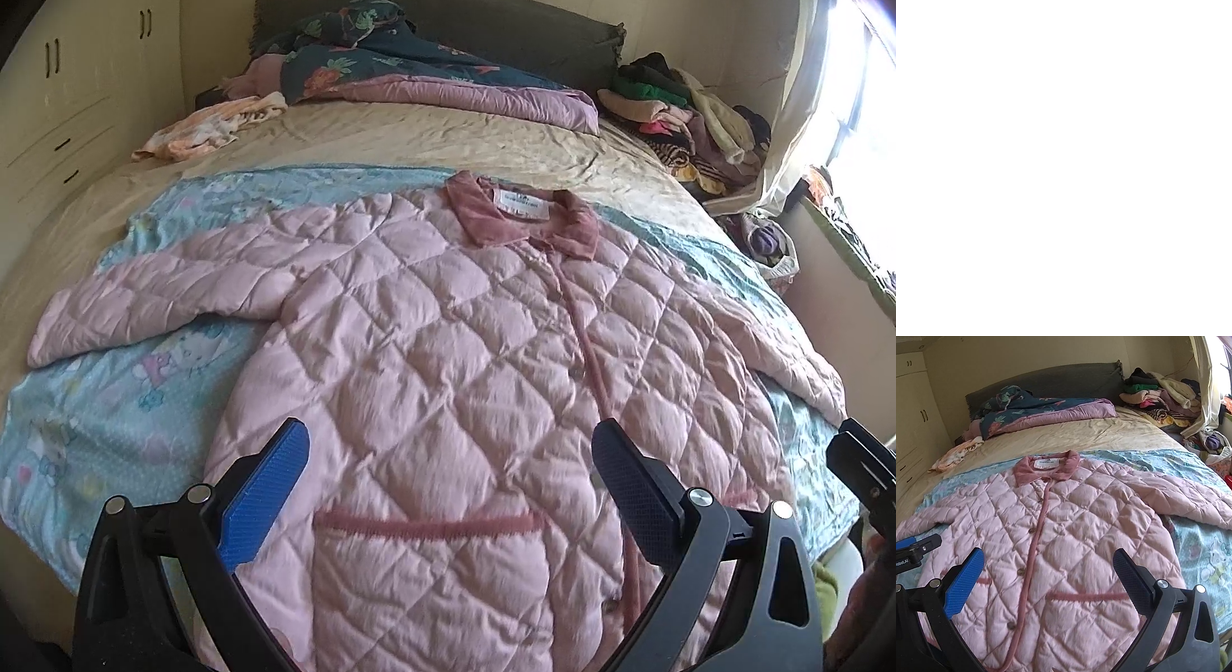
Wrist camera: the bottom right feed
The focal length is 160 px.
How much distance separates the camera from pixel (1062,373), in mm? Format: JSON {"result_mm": 1491}
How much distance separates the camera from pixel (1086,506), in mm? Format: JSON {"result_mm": 362}
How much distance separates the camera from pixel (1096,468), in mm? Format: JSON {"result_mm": 484}
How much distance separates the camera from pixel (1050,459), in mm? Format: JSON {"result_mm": 569}
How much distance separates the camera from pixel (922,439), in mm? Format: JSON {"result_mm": 1562}
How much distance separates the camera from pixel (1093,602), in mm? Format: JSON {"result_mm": 200}
